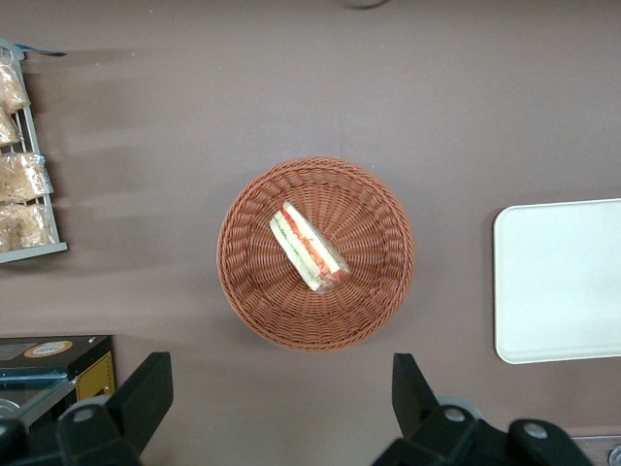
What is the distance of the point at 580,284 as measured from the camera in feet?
2.034

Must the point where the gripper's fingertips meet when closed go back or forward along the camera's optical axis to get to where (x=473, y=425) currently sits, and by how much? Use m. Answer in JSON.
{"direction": "back", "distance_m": 0.064}

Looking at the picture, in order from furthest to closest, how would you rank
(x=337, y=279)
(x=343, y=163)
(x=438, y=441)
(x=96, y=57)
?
1. (x=96, y=57)
2. (x=343, y=163)
3. (x=337, y=279)
4. (x=438, y=441)

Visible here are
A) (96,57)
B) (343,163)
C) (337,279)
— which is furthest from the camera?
(96,57)

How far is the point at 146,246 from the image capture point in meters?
0.613

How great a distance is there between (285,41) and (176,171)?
26.6 cm

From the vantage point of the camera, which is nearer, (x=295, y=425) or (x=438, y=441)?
(x=438, y=441)

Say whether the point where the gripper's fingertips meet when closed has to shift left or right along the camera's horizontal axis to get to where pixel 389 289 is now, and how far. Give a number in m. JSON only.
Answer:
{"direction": "right", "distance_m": 0.130}

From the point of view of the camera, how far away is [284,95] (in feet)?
1.926

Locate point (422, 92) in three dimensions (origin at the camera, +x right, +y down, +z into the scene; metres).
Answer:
(0.171, -0.228, 0.588)

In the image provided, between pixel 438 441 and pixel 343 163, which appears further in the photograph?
pixel 343 163

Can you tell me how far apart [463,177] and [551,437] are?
56.1cm

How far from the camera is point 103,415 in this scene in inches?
4.14

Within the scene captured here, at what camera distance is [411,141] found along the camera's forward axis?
1.954ft

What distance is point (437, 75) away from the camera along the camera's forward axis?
1.919 ft

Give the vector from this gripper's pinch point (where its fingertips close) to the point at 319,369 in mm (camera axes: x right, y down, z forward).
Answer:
(23, 170, 473)

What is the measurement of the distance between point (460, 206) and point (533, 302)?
0.205 m

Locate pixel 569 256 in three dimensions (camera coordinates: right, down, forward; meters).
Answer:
(0.421, 0.031, 0.615)

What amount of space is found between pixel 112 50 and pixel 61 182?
221 millimetres

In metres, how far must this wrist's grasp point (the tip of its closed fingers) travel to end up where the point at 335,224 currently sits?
0.439

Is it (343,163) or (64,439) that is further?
(343,163)

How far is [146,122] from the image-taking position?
0.591 meters

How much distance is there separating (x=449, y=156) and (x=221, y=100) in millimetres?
371

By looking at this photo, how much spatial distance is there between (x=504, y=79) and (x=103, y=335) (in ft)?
2.515

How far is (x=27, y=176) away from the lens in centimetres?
56.1

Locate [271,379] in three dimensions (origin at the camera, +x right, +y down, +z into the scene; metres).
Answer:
(-0.071, 0.239, 0.638)

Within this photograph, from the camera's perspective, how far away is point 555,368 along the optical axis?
25.13 inches
